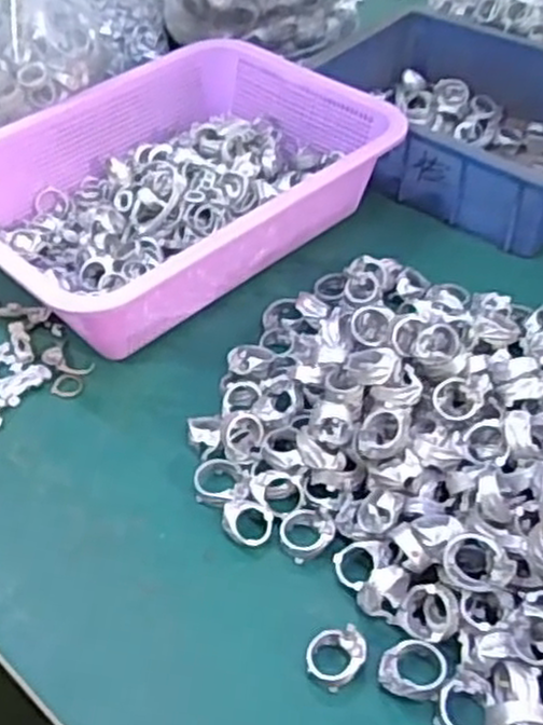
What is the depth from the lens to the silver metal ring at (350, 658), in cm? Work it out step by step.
Opposite edges: (336, 628), (336, 691)
True span parallel to the image plane ~ 3.0 cm
Span in the image = 691 - 628 = 63 px
Focal length ~ 790 px
Distance from the camera = focal length * true span / span in the image = 790 * 3.0 / 63 = 37.6 cm
